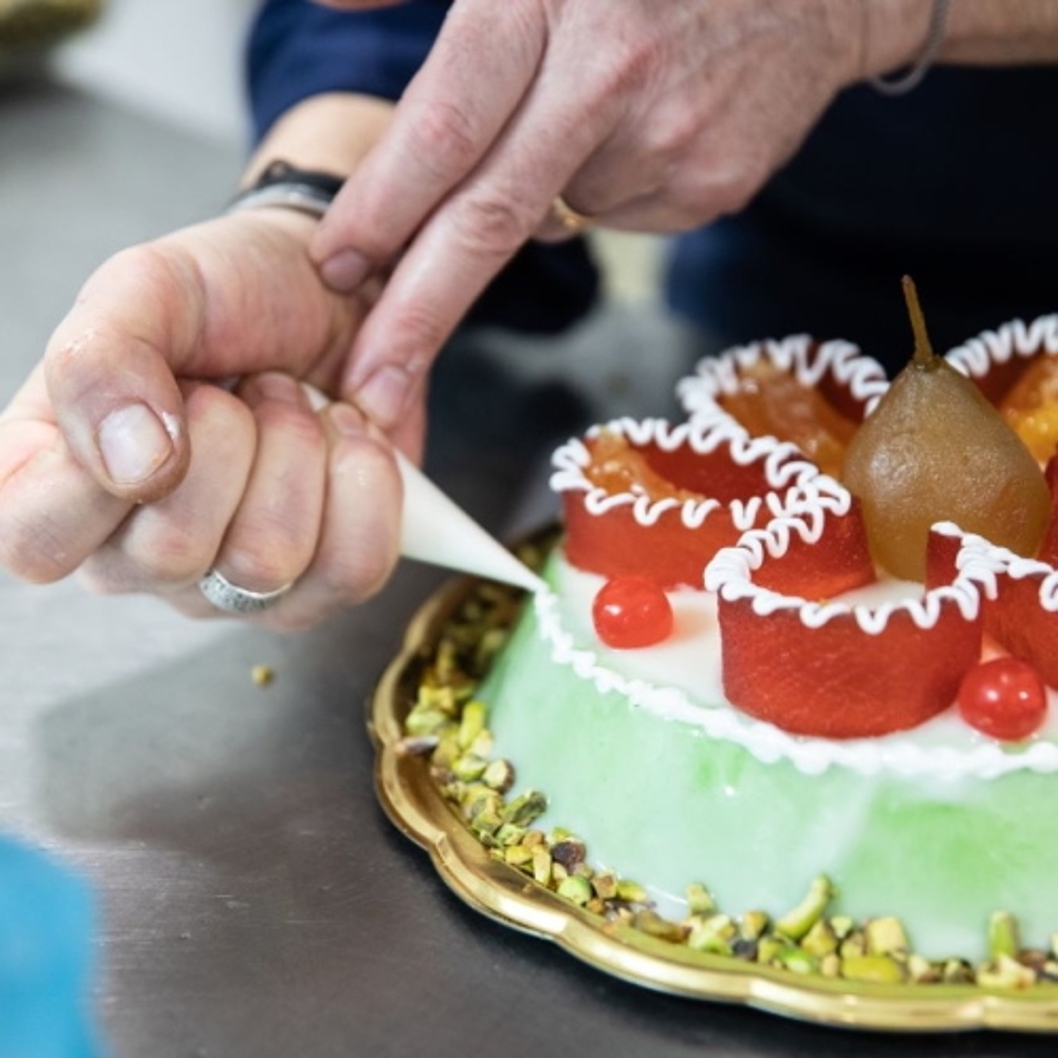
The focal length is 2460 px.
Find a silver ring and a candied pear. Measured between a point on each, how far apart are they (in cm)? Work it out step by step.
Silver ring: pixel (238, 595), depth ≈ 64.1 cm
Candied pear: pixel (940, 464), depth ≈ 59.2 cm
Offset across the image ≈ 17.8 cm
Depth offset = 64.1 - 59.2 = 4.9 cm
Distance = sqrt(offset across the image^2 + depth offset^2) = sqrt(17.8^2 + 4.9^2) = 18.5 cm
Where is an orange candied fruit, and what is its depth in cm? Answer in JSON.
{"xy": [790, 413], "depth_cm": 67.3}
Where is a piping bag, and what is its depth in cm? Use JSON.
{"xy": [445, 527], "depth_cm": 67.0}
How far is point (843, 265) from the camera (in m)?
0.898
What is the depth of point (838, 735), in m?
0.568
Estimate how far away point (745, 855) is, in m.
0.572
